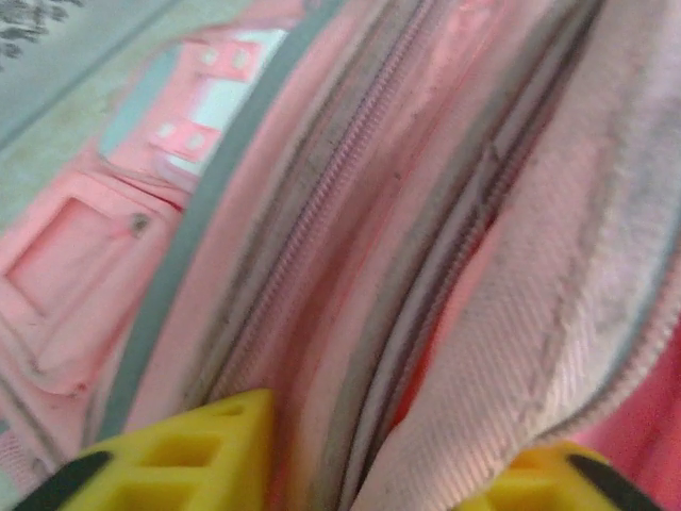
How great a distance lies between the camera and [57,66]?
0.449m

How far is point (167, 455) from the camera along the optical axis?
0.071 metres

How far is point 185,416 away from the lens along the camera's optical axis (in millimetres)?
77

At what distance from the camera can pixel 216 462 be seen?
0.205 feet

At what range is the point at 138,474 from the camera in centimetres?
6.0

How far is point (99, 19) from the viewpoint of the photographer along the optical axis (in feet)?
1.463

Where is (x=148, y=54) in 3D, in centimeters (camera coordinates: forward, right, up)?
(43.1, -19.2, 21.2)

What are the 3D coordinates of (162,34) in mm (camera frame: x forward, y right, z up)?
(438, -181, 237)

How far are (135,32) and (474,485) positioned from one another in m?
0.542

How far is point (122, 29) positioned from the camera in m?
0.463

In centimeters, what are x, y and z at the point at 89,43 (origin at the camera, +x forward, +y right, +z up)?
(45.3, -26.7, 23.6)

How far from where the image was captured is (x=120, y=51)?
0.448 metres

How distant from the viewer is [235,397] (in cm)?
8.7
